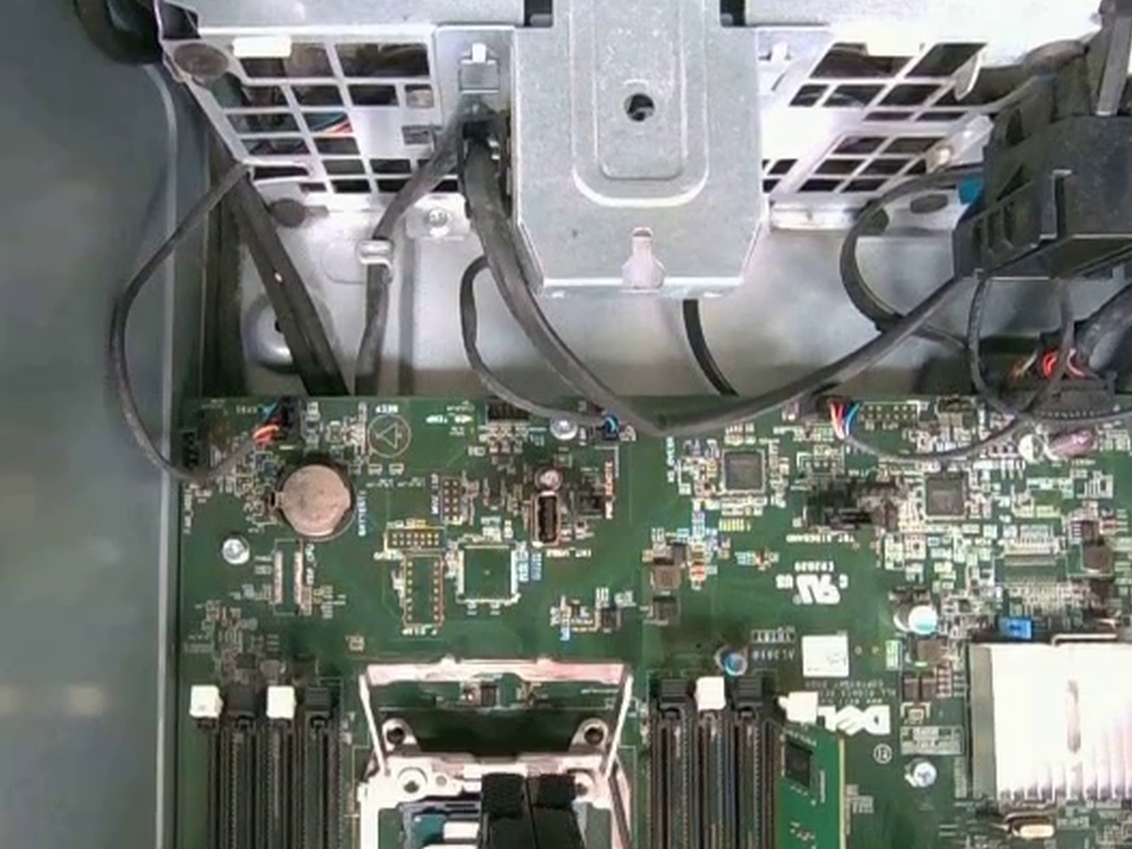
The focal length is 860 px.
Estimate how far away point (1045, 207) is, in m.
0.17
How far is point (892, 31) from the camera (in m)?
0.17
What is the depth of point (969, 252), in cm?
19.8
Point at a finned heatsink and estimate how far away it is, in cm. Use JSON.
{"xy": [1062, 710], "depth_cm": 23.1}
